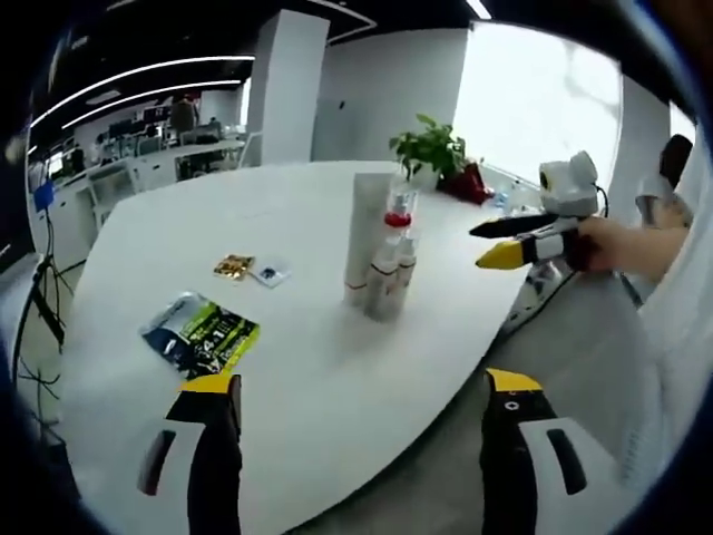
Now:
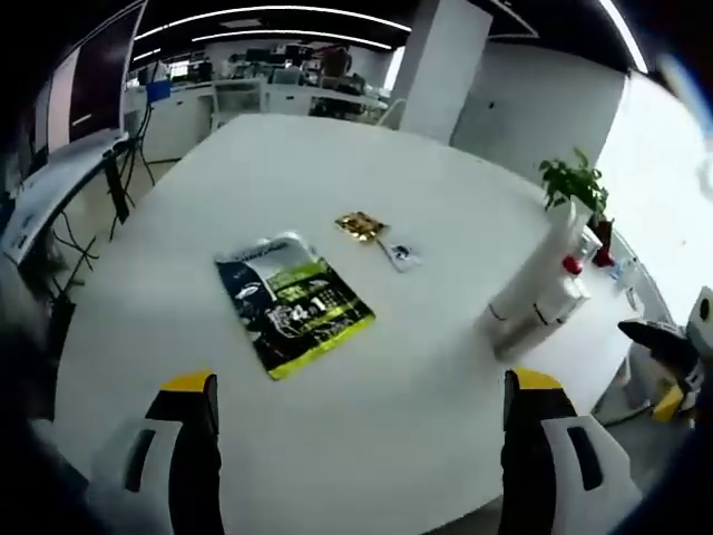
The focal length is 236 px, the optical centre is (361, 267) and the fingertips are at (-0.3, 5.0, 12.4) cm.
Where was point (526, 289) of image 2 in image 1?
[363, 255]
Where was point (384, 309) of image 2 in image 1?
[264, 318]
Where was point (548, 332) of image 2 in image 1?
[406, 279]
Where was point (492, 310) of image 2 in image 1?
[347, 283]
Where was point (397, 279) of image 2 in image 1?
[270, 294]
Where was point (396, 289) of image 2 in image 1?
[271, 301]
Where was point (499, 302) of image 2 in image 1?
[347, 275]
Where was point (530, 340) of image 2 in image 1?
[393, 292]
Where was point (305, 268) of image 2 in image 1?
[202, 314]
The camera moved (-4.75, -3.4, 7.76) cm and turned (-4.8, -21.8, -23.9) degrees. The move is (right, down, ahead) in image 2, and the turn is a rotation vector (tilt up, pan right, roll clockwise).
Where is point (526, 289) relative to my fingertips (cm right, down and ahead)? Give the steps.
Same point in image 1: (363, 255)
Lens distortion: too large to triangulate
Estimated depth: about 19.5 cm
Right of the camera: about 16.6 cm
Down from the camera: about 2.2 cm
Offset = (right, down, depth) - fingertips = (16.6, 2.2, 19.5) - (-0.3, 5.0, 12.4) = (16.9, -2.8, 7.1) cm
Would the fingertips close on that exact spot? no
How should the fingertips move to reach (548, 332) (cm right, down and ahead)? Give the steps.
Same point in image 1: (406, 279)
Lens distortion: too large to triangulate
Estimated depth: about 19.0 cm
Right of the camera: about 20.4 cm
Down from the camera: about 7.1 cm
Offset = (right, down, depth) - fingertips = (20.4, 7.1, 19.0) - (-0.3, 5.0, 12.4) = (20.7, 2.1, 6.6) cm
Would the fingertips close on that exact spot? no
